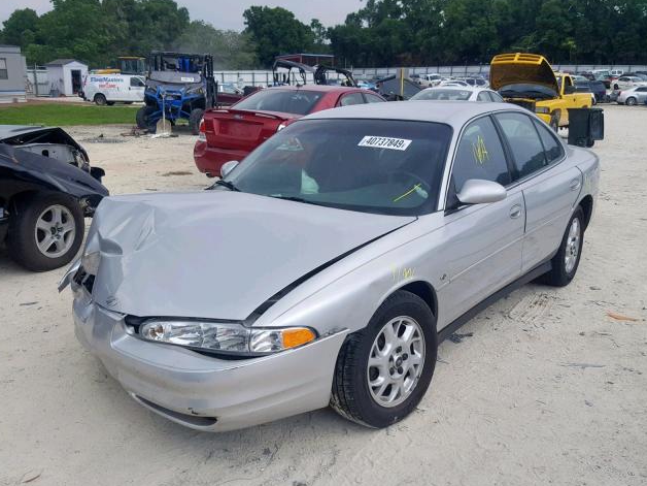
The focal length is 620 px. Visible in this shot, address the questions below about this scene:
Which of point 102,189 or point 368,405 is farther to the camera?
point 102,189

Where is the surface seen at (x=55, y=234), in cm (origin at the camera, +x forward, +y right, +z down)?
(540, -236, -7)

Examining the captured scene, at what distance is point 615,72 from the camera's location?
56482mm

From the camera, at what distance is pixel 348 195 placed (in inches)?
141

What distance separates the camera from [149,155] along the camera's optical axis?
12.9 m

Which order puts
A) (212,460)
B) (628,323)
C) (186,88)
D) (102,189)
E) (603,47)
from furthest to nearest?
1. (603,47)
2. (186,88)
3. (102,189)
4. (628,323)
5. (212,460)

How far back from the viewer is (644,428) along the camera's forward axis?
312 cm

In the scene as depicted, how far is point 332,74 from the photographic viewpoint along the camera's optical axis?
51.1 metres

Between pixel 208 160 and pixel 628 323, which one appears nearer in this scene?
pixel 628 323

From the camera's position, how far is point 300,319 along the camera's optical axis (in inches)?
101

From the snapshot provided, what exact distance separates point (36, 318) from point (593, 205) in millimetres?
4620

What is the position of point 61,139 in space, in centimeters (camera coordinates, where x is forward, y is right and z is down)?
(635, -271, -106)

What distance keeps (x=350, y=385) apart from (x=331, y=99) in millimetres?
6892

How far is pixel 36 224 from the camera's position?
518cm

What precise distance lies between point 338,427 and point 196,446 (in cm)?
70

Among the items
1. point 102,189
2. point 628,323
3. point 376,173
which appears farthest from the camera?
point 102,189

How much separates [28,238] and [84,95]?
3251 centimetres

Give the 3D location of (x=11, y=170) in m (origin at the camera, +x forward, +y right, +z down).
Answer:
(5.00, -2.54, -0.59)

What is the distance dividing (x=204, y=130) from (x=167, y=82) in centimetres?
1011

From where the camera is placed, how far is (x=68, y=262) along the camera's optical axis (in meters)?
5.55

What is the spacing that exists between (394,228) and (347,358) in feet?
2.51

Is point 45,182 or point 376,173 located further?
point 45,182

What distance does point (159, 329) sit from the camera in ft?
8.58
